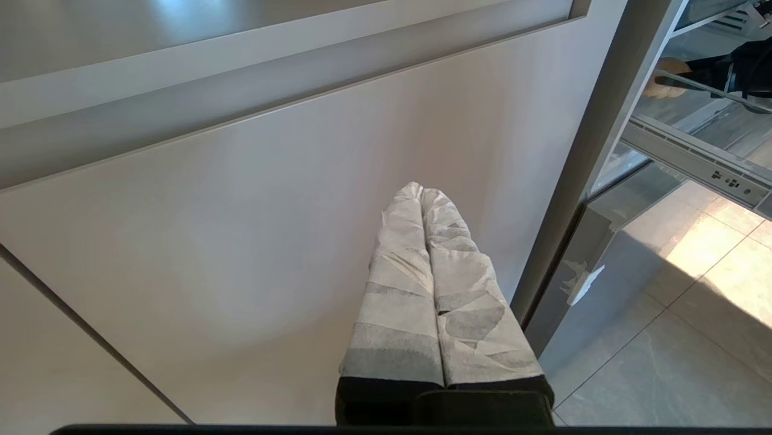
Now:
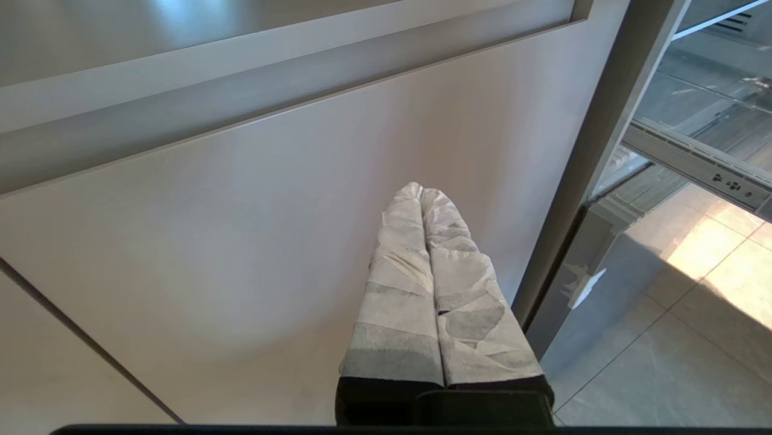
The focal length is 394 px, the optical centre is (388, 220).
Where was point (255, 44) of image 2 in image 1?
[254, 41]
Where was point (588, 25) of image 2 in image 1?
[586, 22]
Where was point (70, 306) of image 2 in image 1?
[71, 301]
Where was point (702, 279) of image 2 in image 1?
[701, 277]
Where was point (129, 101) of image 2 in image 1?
[128, 97]
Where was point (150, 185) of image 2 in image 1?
[150, 182]
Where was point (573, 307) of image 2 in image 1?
[572, 304]
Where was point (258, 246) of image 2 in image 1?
[257, 243]
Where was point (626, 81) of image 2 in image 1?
[625, 78]
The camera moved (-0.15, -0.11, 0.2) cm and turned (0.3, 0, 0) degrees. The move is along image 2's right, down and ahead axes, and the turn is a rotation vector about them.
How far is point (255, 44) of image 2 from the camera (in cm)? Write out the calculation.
Same point in image 1: (254, 41)
Lens distortion: small
Corrected for the turn = (254, 41) rotated by (-0.3, 0, 0) degrees = (254, 43)
Parallax in x = 254 − 255 = -1 px, too small to triangulate
Depth by eye ≈ 22.4 cm
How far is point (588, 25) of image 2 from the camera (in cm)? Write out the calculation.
Same point in image 1: (586, 22)
Lens distortion: small
Corrected for the turn = (586, 22) rotated by (-0.3, 0, 0) degrees = (585, 25)
Parallax in x = 585 − 588 = -3 px, too small to triangulate
Depth by eye ≈ 37.5 cm
